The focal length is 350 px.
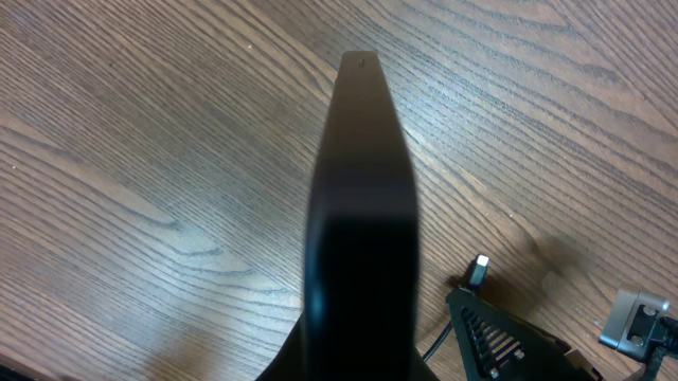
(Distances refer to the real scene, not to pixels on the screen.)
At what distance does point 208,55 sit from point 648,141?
329 millimetres

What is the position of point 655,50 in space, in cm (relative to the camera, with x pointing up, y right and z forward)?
(9.9, 22.2, 24.0)

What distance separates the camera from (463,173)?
0.260 m

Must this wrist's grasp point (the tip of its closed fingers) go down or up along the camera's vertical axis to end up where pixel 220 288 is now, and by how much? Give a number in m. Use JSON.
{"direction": "down", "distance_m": 0.046}

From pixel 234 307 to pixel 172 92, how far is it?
0.575ft

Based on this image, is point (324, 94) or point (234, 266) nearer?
point (324, 94)

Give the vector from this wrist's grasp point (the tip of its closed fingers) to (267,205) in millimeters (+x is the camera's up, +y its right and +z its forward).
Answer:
(23, -54, 167)

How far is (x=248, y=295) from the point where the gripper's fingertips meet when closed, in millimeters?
210

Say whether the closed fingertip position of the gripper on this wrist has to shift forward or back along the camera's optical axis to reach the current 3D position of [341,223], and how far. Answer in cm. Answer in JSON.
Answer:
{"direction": "back", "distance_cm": 4.8}

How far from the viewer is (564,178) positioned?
26.4cm

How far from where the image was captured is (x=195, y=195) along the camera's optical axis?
10.19 inches

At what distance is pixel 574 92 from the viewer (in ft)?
0.808

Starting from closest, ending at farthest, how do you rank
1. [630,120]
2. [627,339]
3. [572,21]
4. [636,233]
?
1. [627,339]
2. [572,21]
3. [630,120]
4. [636,233]

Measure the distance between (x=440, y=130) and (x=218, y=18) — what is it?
0.170 meters

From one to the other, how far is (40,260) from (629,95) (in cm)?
46.6

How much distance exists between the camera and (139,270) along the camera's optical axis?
275 millimetres

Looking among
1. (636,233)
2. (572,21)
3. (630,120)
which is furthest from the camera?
(636,233)

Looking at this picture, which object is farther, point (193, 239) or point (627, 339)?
point (193, 239)

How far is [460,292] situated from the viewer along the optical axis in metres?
0.273

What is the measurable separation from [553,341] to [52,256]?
37.4 centimetres

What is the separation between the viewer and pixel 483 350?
246 millimetres

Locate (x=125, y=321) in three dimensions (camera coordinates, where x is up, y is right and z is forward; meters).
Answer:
(-0.110, -0.181, 0.288)

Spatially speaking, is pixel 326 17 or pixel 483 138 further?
pixel 483 138

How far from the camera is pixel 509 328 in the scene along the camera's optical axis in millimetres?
235

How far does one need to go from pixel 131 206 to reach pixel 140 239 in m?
0.027

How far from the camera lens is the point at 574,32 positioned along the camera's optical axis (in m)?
0.235

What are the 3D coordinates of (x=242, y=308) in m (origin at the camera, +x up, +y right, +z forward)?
(-0.098, -0.082, 0.287)
